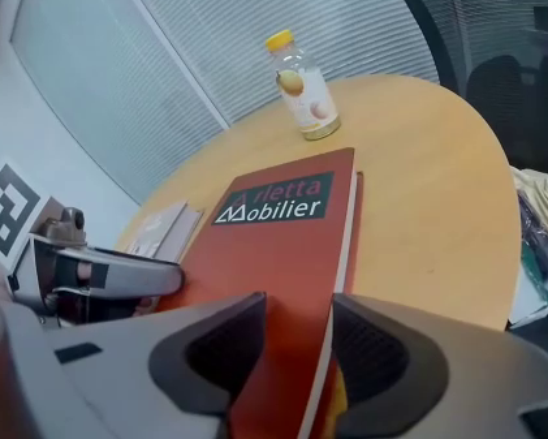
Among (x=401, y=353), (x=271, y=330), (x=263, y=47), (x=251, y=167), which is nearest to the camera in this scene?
(x=401, y=353)

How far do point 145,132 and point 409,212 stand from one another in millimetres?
1240

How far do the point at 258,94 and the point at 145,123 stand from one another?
2.128 ft

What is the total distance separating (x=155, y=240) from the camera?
0.28 meters

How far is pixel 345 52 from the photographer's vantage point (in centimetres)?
54.0

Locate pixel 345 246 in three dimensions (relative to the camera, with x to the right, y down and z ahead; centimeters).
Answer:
(4.7, 1.9, 12.4)

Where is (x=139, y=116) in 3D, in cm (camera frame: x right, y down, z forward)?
(-72.6, -51.7, 86.6)

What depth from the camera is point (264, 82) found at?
2.261 feet

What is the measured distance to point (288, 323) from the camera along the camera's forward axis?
11.7cm

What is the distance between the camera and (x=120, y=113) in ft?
2.83

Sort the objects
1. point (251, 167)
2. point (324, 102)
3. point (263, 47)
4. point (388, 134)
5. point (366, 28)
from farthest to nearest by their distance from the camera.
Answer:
1. point (263, 47)
2. point (366, 28)
3. point (251, 167)
4. point (324, 102)
5. point (388, 134)

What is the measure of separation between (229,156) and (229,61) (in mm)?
493

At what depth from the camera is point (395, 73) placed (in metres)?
0.55

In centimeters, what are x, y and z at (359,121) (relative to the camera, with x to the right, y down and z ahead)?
(13.3, -15.2, 26.6)

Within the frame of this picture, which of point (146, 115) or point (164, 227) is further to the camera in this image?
point (146, 115)

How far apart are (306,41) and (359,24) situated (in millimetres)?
206

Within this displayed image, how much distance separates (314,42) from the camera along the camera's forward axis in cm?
53.5

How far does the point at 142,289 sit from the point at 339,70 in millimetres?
840

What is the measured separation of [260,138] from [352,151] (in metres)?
0.33

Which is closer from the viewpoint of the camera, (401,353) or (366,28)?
(401,353)

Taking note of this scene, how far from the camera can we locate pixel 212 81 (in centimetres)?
70.9

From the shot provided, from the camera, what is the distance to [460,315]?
7.7cm

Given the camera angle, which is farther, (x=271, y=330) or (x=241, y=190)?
(x=241, y=190)
